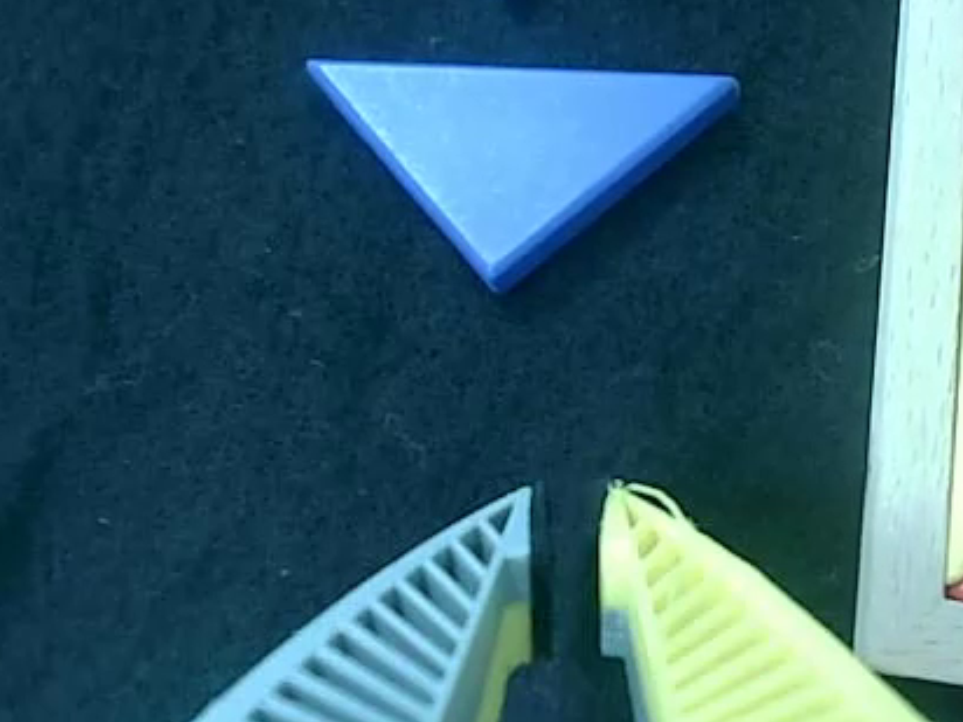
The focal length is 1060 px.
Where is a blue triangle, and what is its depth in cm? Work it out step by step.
Pixel: (513, 155)
Edge pixels: (515, 282), (523, 69)
Apparent size = √((523 - 515)² + (282 - 69)²) = 213 px
Real size ≈ 3.2 cm
Depth = focal length · real size / apparent size = 1060 · 3.2 / 213 = 15.9 cm
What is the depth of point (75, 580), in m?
0.153
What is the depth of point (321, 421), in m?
0.156
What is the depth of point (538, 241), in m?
0.151
